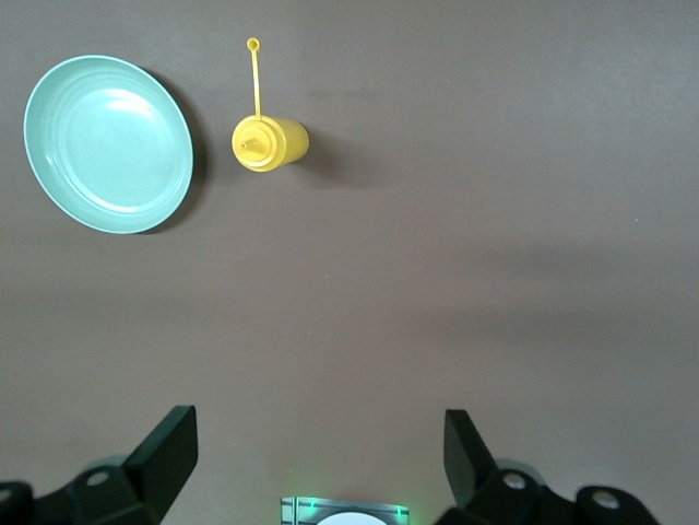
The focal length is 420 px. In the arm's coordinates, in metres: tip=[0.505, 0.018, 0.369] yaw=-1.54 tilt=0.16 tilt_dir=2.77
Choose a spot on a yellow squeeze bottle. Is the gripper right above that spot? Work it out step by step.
Yellow squeeze bottle: pixel (265, 142)
Going straight down, the gripper lands at: (358, 235)
Error right in the picture ≈ -0.071 m
Error up in the picture ≈ 0.108 m
Picture right, in the arm's axes = (cos(yaw), sin(yaw)) = (cos(-1.54), sin(-1.54)) = (0.031, -1.000)
Picture up, in the arm's axes = (-sin(yaw), cos(yaw)) = (1.000, 0.031)
Move = error right · picture right + error up · picture up = -0.071 · (0.031, -1.000) + 0.108 · (1.000, 0.031) = (0.106, 0.074) m
New position = tip + move = (0.505, 0.018) + (0.106, 0.074) = (0.611, 0.092) m
Length of the move = √(0.106² + 0.074²) = 0.129 m
Lined up (within 0.02 m)? 0.129 ≥ 0.02, so no
